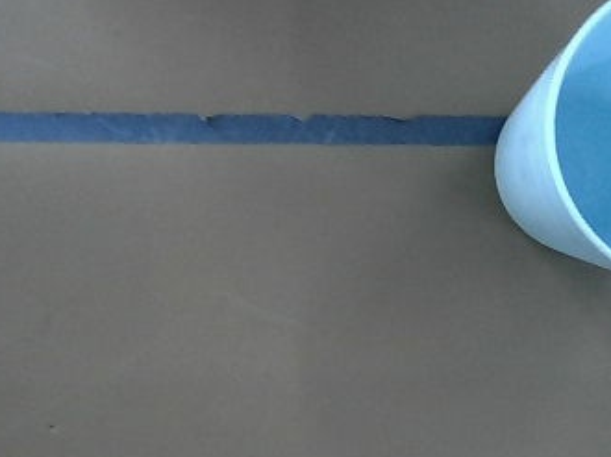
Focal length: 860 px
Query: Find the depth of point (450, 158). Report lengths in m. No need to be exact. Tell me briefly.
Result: Estimated at 0.28 meters.
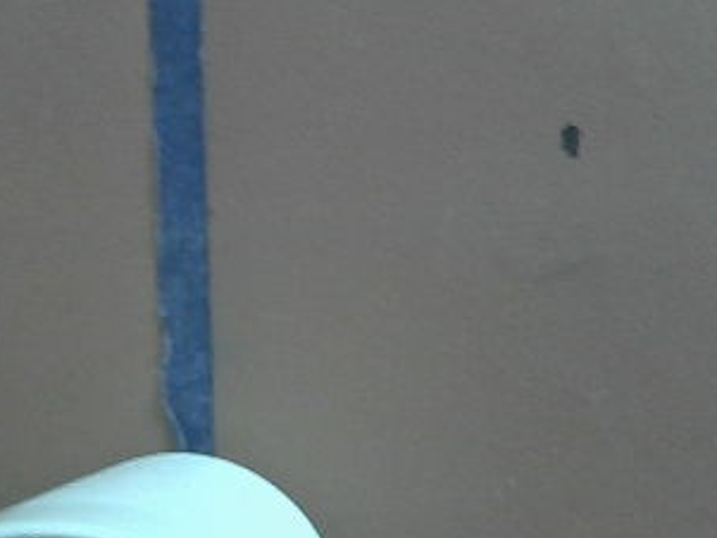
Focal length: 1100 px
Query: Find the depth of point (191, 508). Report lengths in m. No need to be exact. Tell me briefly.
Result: Estimated at 0.19 meters.
